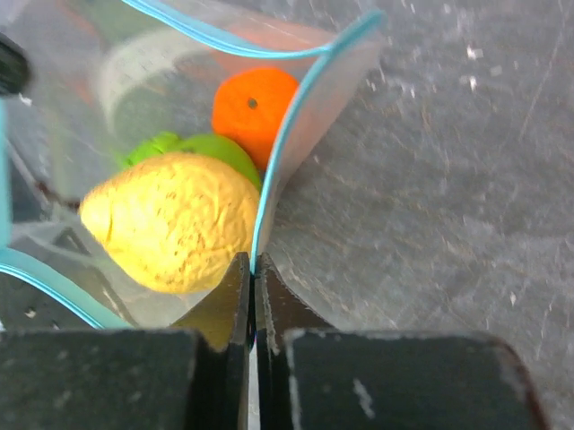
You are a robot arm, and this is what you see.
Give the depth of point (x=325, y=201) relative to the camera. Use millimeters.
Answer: Around 313 millimeters.
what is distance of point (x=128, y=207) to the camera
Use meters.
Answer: Around 0.158 meters.
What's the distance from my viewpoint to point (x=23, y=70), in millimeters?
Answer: Around 129 millimeters.
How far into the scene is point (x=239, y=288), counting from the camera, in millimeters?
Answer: Around 104 millimeters.
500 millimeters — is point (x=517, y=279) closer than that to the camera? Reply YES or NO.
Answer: YES.
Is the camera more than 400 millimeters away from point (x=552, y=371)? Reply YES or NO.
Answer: NO.
